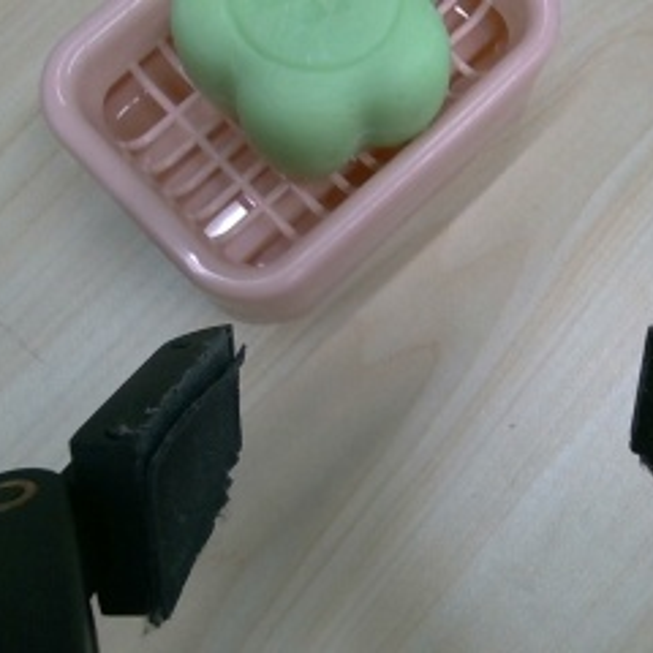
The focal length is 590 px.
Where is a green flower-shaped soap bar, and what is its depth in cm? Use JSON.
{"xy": [325, 72], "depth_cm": 12.5}
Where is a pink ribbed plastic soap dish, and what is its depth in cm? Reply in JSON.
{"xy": [265, 235], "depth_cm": 15.9}
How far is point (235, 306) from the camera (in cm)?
14.4
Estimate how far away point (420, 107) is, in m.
0.133
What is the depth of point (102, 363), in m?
0.167
